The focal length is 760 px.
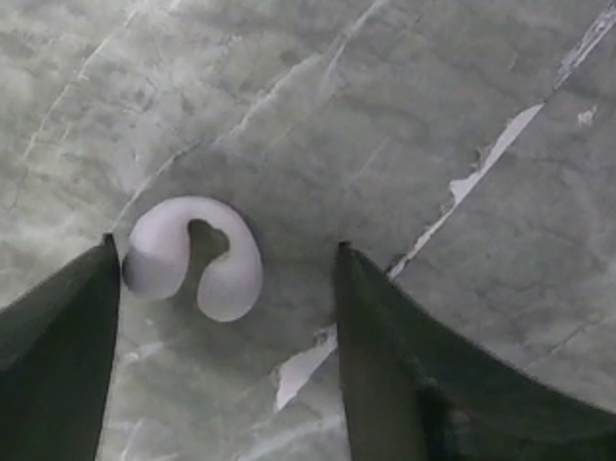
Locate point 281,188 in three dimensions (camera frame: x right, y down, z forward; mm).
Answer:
(-5, -8, 148)

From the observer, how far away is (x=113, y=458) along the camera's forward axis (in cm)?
18.8

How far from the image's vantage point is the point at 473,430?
6.4cm

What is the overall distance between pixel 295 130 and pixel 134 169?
0.110ft

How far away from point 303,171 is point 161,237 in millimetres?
31

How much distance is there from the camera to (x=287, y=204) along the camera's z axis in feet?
0.489

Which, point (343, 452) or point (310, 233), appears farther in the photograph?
point (343, 452)

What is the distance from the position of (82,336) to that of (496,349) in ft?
0.282

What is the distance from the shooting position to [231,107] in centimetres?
14.0

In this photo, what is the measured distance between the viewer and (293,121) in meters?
0.141

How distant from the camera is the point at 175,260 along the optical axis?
152 millimetres

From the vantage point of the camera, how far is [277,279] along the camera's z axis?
158 millimetres

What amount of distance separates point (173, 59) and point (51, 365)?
63 mm

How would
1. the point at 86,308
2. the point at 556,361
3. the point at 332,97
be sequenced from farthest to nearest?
the point at 556,361
the point at 332,97
the point at 86,308

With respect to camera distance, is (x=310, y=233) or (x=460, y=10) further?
(x=310, y=233)

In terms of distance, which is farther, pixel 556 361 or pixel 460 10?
pixel 556 361

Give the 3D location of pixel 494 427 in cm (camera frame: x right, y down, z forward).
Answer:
(1.5, 1.6, 6.6)

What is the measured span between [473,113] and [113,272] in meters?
0.071

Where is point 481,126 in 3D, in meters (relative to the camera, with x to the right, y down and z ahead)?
(0.031, -0.019, 0.138)

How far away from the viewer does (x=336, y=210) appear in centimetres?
14.9

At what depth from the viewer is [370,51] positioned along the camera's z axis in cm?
13.3

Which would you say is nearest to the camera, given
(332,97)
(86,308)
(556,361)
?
(86,308)

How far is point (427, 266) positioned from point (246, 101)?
48 mm
